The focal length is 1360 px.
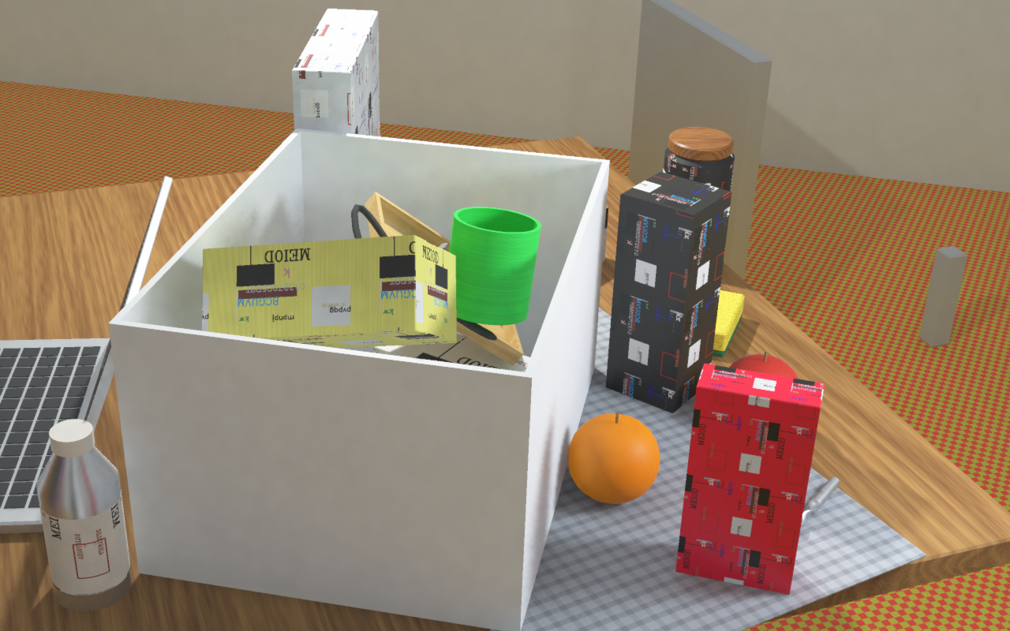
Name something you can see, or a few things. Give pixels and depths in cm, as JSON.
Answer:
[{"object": "mug", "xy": [494, 264], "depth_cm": 106.4}]

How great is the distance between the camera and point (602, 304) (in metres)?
1.47

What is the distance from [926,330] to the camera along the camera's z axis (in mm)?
3057

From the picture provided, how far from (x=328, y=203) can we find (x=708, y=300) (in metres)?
0.38

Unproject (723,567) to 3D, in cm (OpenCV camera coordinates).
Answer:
(17.0, 19.6, 105.8)

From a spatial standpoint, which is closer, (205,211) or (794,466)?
(794,466)

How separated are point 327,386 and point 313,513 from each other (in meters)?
0.11

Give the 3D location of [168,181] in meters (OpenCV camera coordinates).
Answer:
(-0.314, -0.125, 1.270)

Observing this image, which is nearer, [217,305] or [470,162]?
[217,305]

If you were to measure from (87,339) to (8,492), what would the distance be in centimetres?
25.8

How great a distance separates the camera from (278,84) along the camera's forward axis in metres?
4.22

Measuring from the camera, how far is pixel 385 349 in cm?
121.1

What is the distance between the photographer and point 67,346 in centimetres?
133.4

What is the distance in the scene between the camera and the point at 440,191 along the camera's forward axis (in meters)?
1.29

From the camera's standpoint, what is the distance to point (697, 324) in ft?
4.14

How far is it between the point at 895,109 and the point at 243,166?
6.065ft

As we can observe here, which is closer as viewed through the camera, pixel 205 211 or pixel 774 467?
pixel 774 467

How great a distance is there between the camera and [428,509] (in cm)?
96.8
